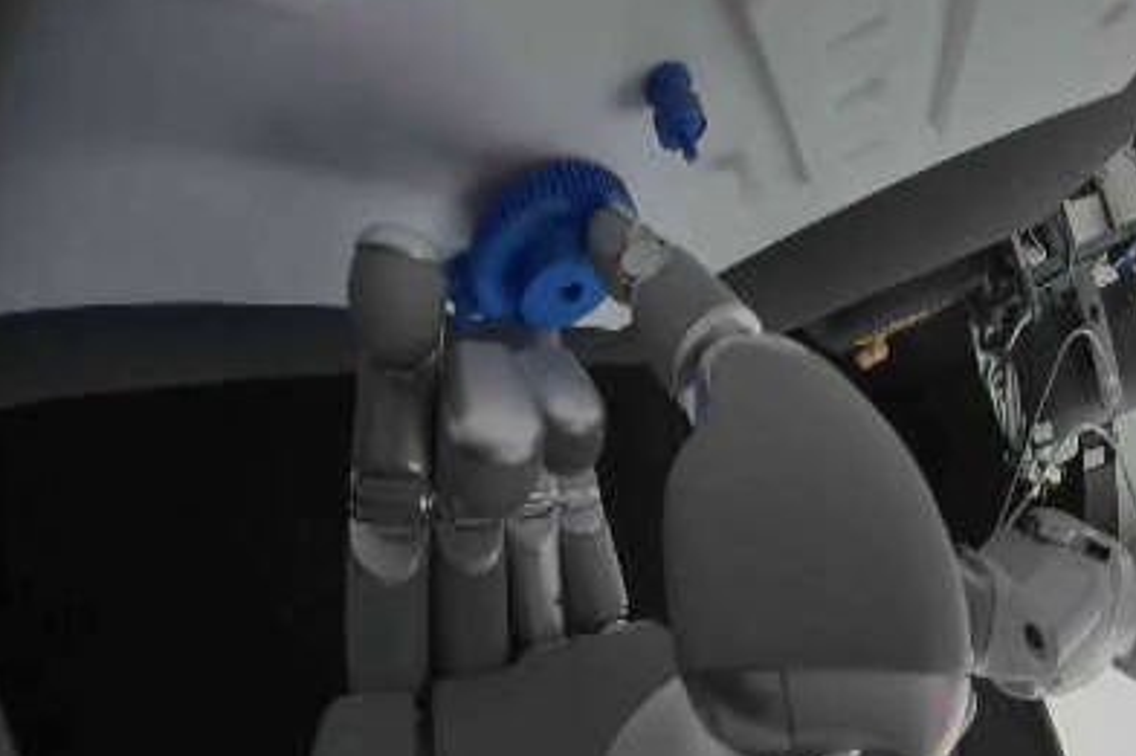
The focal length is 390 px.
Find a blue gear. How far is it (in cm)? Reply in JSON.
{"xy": [525, 259], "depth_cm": 12.1}
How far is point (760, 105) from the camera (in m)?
0.107
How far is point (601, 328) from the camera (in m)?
0.298
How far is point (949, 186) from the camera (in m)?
0.200
